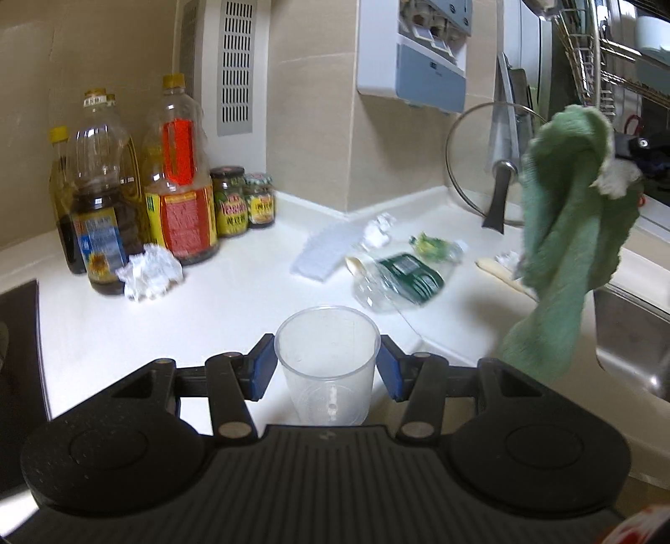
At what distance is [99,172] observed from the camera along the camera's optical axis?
1.031 feet

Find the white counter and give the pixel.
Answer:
(234, 301)

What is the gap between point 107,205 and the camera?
1.064 feet

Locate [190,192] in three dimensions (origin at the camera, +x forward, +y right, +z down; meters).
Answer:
(0.413, -0.197, -0.103)

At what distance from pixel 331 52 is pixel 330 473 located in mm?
545

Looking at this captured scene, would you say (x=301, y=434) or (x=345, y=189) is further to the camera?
(x=345, y=189)

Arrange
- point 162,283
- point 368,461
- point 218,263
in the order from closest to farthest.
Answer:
1. point 368,461
2. point 162,283
3. point 218,263

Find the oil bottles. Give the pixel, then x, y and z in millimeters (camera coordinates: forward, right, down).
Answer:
(138, 188), at (387, -274, -110)

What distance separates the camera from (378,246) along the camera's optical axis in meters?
0.51

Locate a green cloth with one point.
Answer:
(573, 226)

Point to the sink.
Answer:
(628, 334)

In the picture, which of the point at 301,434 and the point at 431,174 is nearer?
the point at 301,434

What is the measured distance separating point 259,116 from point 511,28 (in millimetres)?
790

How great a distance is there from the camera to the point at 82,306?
0.35 m

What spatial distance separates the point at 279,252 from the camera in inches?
20.77

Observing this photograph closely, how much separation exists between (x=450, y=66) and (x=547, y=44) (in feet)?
1.76

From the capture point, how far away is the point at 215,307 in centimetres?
37.8

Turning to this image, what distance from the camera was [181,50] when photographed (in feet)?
1.59

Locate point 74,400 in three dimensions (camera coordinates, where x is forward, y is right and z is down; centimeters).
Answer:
(21.5, -25.4, 13.7)

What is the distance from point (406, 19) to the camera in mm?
386

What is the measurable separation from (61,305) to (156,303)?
0.572 feet

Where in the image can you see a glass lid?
(481, 163)

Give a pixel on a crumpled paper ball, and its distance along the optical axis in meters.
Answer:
(150, 272), 0.367 meters
